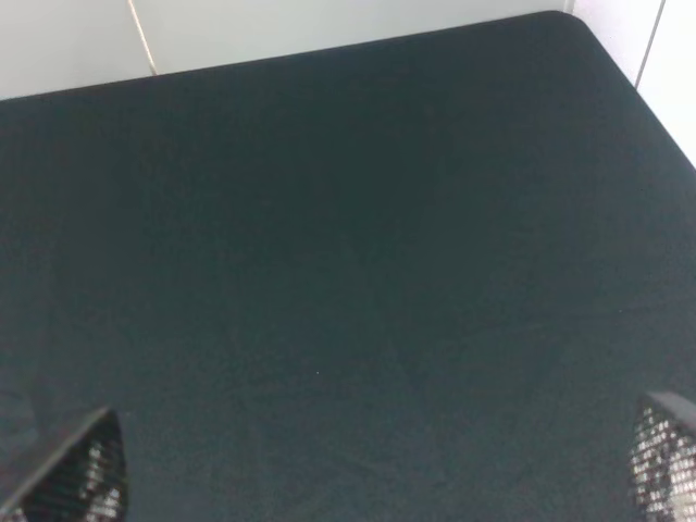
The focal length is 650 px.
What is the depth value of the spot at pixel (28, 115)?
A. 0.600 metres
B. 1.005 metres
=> A
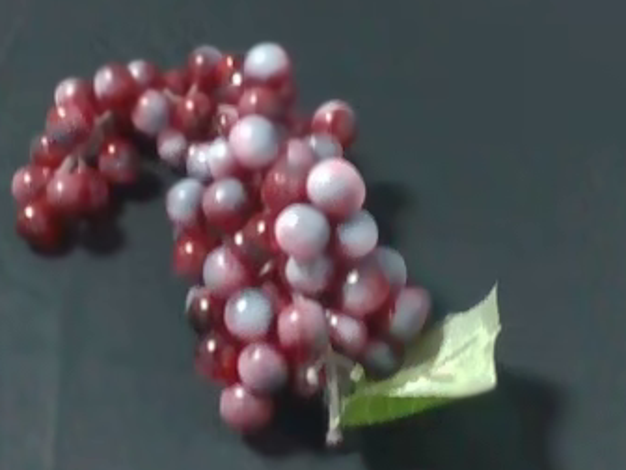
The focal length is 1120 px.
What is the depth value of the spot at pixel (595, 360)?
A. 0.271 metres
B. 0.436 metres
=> B
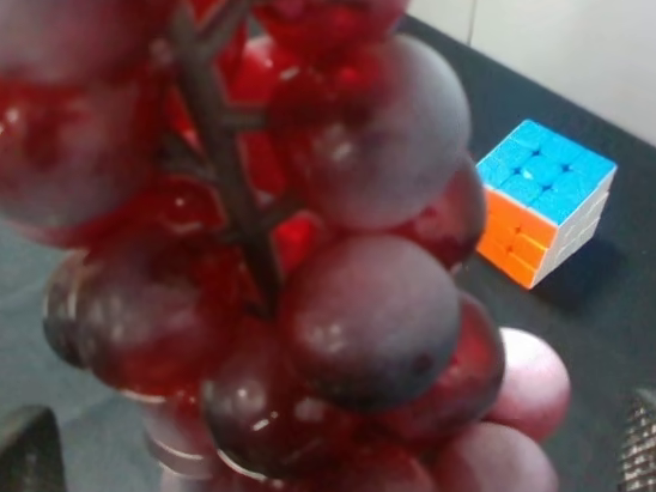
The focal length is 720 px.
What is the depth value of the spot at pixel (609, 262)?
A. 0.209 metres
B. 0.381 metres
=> B
